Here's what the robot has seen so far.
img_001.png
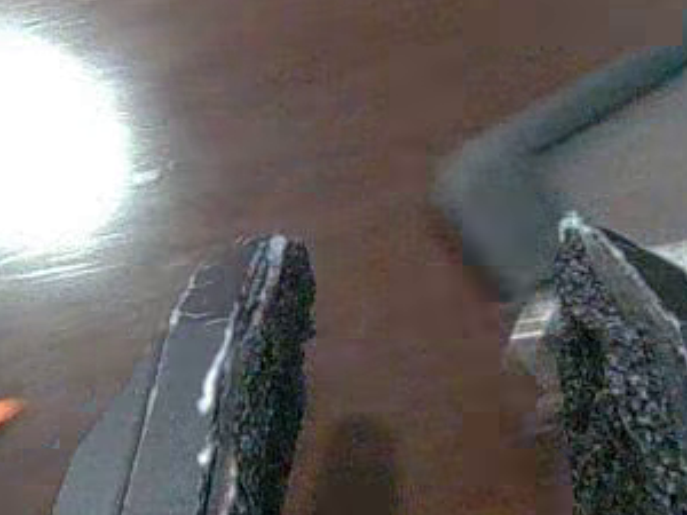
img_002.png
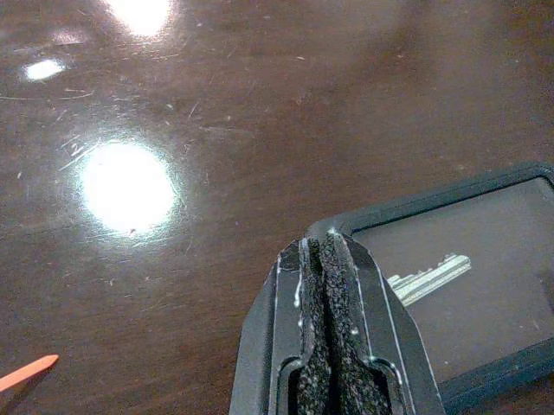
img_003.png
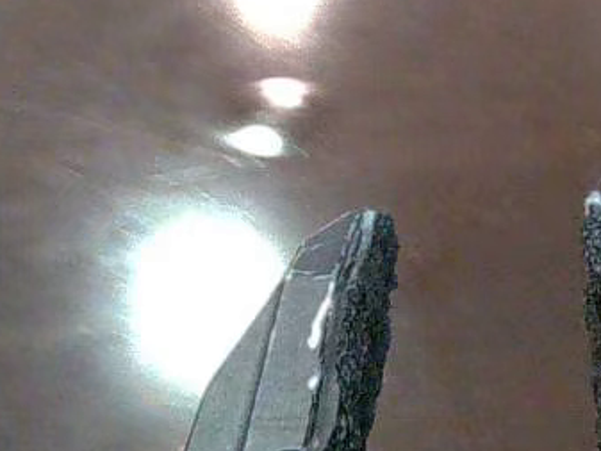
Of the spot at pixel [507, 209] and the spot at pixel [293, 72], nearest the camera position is the spot at pixel [507, 209].
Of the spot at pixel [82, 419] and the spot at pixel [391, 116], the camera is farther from the spot at pixel [391, 116].
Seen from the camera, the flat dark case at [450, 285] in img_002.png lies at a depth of 4.7 inches.
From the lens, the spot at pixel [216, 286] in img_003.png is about 8.8 inches away.
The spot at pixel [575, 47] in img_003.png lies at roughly 10.9 inches from the camera.
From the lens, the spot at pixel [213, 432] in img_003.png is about 2.9 inches away.
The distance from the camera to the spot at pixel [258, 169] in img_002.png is 4.9 inches.
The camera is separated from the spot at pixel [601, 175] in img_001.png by 5.8 inches.
